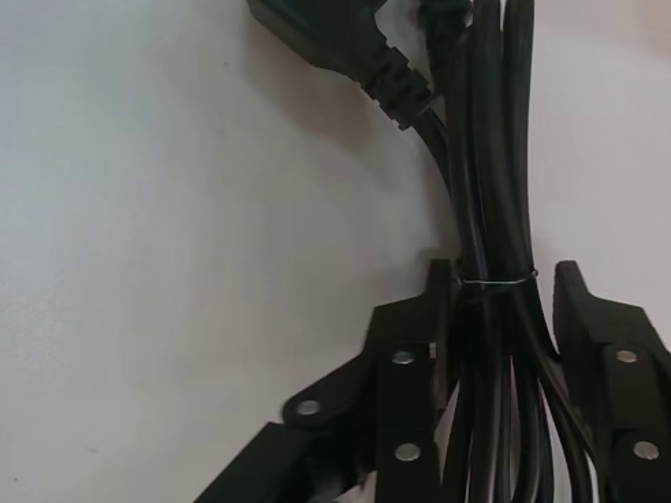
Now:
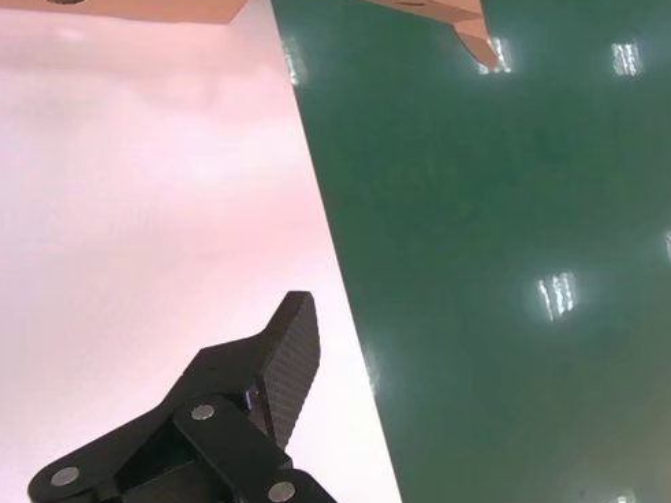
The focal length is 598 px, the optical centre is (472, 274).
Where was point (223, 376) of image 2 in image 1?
on the gripper
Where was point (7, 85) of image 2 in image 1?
out of view
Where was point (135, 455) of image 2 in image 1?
on the gripper
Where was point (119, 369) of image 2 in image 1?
out of view
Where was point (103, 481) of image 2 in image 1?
on the gripper
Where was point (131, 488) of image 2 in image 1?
on the gripper
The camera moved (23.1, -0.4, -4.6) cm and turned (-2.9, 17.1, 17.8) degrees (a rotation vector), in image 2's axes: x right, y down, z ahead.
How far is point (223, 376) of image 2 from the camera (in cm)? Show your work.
In image 1: it moves with the camera, so can't triangulate
Estimated depth ≈ 11.1 cm
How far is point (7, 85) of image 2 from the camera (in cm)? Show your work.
In image 1: out of view, so can't triangulate
Estimated depth ≈ 28.0 cm
